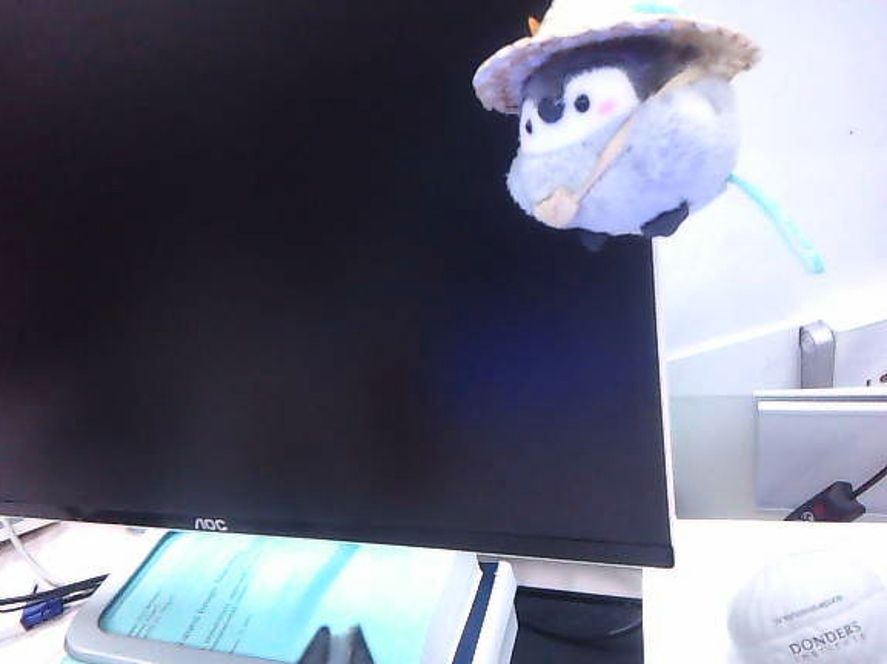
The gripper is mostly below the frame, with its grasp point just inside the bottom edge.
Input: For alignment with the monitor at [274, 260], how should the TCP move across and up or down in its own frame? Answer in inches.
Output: Shift 2.1in to the left and 1.5in down.
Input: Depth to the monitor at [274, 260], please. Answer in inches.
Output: Approximately 12.0in.
